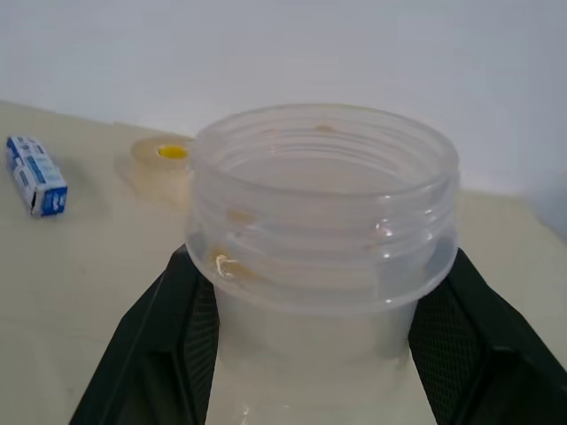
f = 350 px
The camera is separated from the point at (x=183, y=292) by 6.6 centimetres.
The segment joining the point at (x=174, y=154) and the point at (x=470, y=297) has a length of 44.3 centimetres.
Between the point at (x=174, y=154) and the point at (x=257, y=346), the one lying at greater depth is the point at (x=174, y=154).
